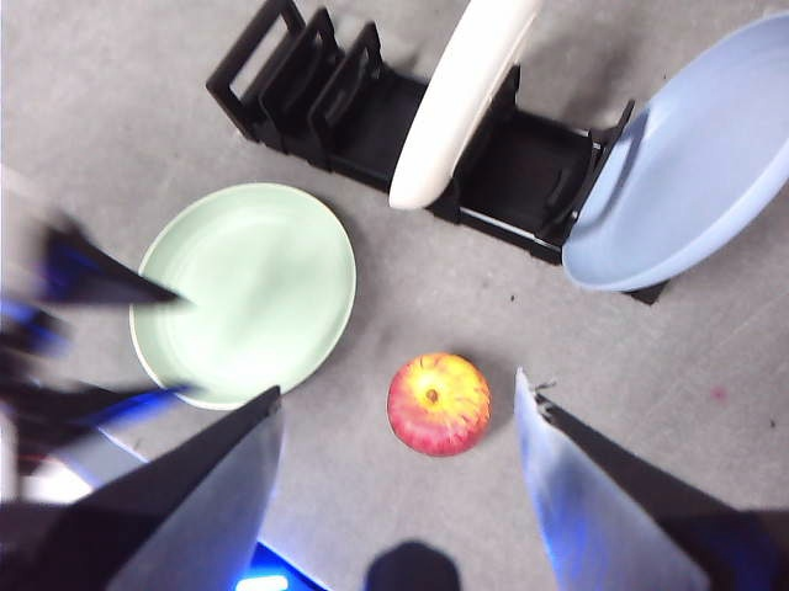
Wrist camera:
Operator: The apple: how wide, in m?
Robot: 0.069 m
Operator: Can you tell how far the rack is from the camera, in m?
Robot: Maybe 0.517 m.
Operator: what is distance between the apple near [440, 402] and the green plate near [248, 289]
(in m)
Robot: It's about 0.213 m.
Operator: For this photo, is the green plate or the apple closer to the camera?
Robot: Should be the apple.
